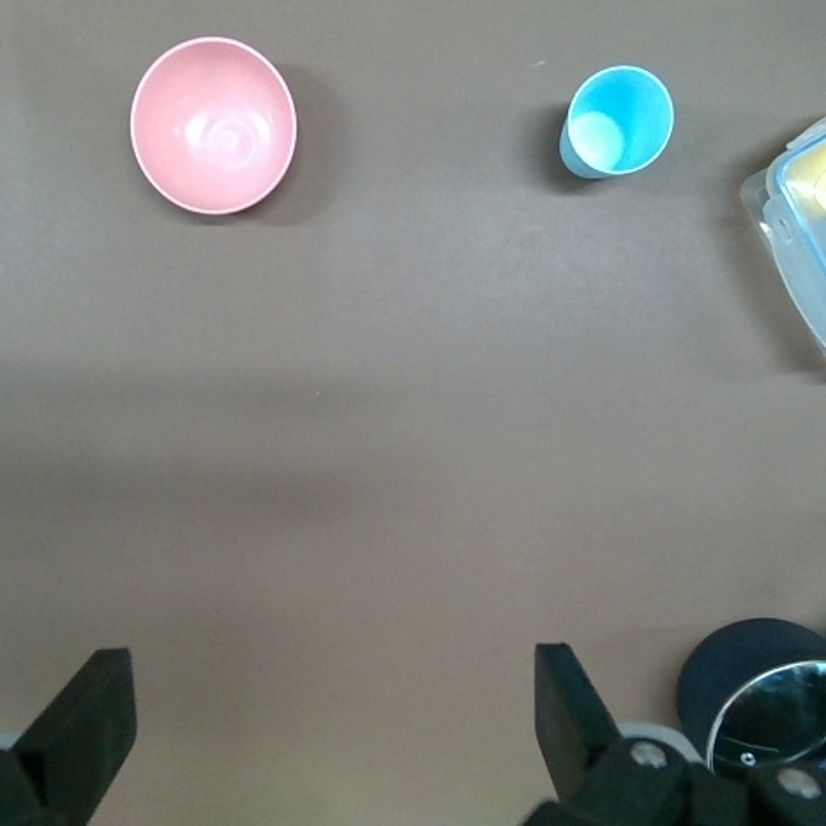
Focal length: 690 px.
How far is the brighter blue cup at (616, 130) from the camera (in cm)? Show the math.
True size ≈ 8.4 cm
Edges: (616, 67), (616, 175)
Size in pixels = 175 − 67 = 108 px
Distance from the camera = focal length × true size / size in pixels = 690 × 8.4 / 108 = 53.7 cm
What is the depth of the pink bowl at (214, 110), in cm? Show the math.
True size ≈ 13.6 cm
Edges: (213, 37), (213, 214)
Size in pixels = 214 − 37 = 177 px
Distance from the camera = focal length × true size / size in pixels = 690 × 13.6 / 177 = 53.0 cm
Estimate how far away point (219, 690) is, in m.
0.675
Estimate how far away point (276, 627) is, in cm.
66.0
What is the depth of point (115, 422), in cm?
63.2
